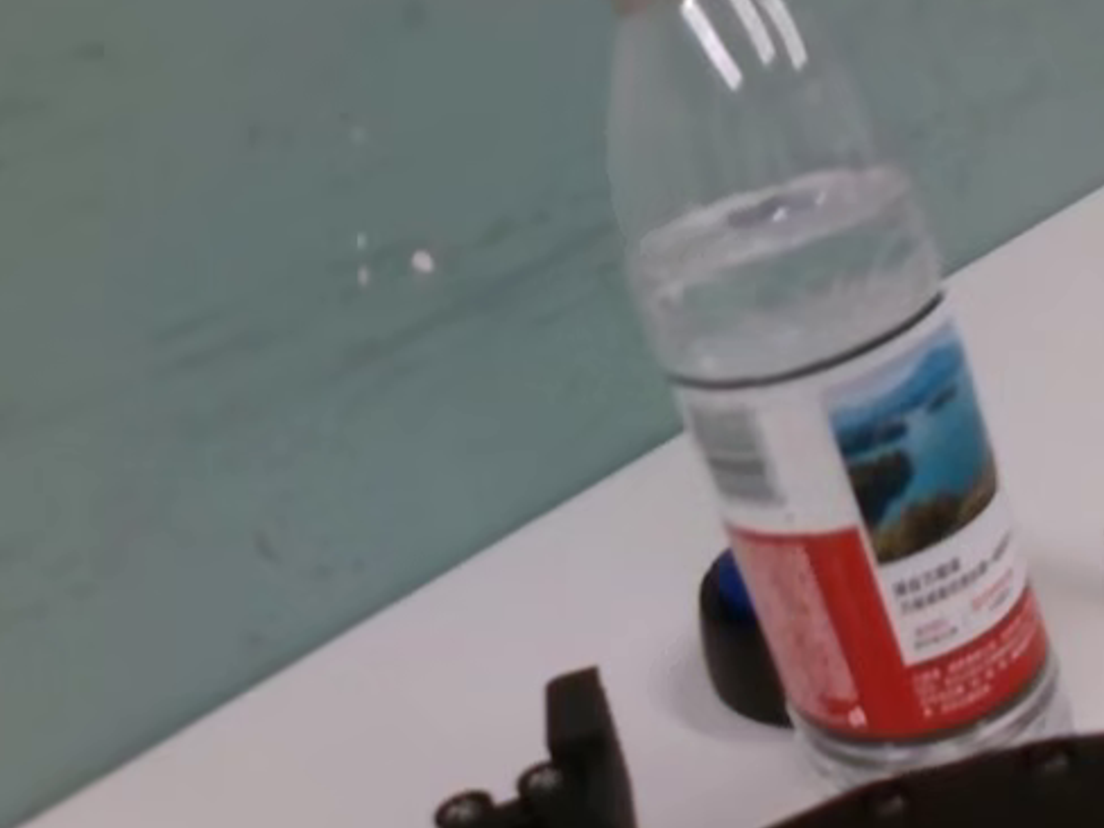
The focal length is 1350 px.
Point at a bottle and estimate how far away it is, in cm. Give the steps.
Pixel: (777, 240)
Edge pixels: (660, 363), (937, 266)
Size in pixels = sqrt((937 - 660)^2 + (363 - 266)^2) = 293 px
Actual size ≈ 6.1 cm
Distance from the camera = focal length * actual size / size in pixels = 1350 * 6.1 / 293 = 28.1 cm
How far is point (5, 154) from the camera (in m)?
0.479
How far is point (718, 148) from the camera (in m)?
0.273
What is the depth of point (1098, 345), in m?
0.560
